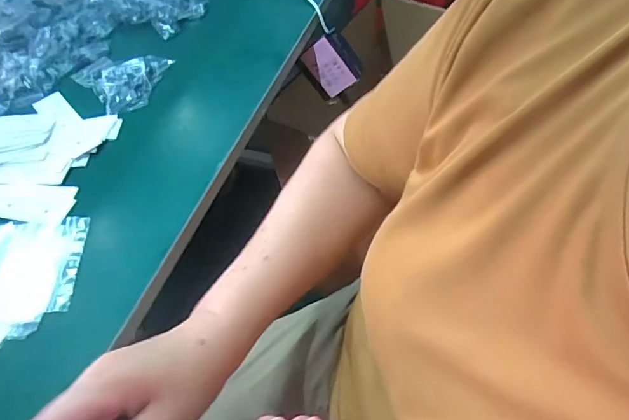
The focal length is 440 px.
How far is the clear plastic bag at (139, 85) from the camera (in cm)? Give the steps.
Edge pixels: (93, 87), (174, 62)
True size ≈ 10.4 cm
Size in the image = √((174 - 93)² + (87 - 62)²) = 85 px
Distance from the camera = focal length · true size / size in the image = 440 · 10.4 / 85 = 53.8 cm
